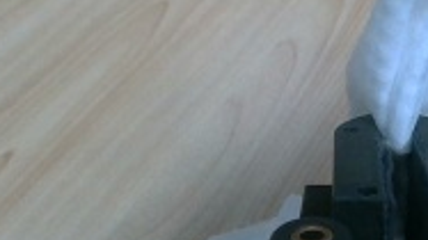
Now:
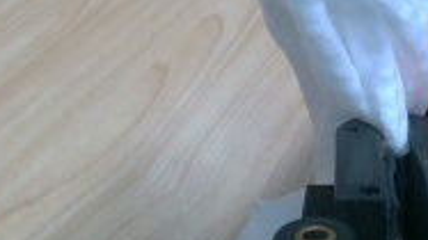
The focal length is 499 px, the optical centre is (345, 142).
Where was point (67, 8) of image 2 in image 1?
[139, 31]
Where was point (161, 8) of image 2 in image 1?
[233, 31]
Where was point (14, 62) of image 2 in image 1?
[90, 96]
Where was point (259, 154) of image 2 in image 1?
hidden
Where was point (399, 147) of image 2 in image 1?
on the gripper
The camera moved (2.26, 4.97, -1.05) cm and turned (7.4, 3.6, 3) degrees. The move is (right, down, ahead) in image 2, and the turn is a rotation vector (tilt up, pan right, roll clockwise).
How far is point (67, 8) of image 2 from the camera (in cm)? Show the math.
In image 1: (139, 31)
Lens distortion: small
With the camera's turn undone = (139, 31) rotated by (-7.4, -3.6, -3) degrees = (102, 107)
Parallax in y = 107 - 8 = 99 px
Pixels from centre = 107 - 142 = -35 px
Depth = (focal length × move down - pixels from centre × move ahead) / parallax = (499 × 4.97 - (-35) × (-1.05)) / 99 = (2480.03 - 36.75) / 99 = 2443.28 / 99 = 24.7 cm
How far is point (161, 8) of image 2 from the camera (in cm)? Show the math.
In image 1: (233, 31)
Lens distortion: small
With the camera's turn undone = (233, 31) rotated by (-7.4, -3.6, -3) degrees = (198, 103)
Parallax in y = 103 - 8 = 95 px
Pixels from centre = 103 - 142 = -39 px
Depth = (focal length × move down - pixels from centre × move ahead) / parallax = (499 × 4.97 - (-39) × (-1.05)) / 95 = (2480.03 - 40.95) / 95 = 2439.08 / 95 = 25.7 cm
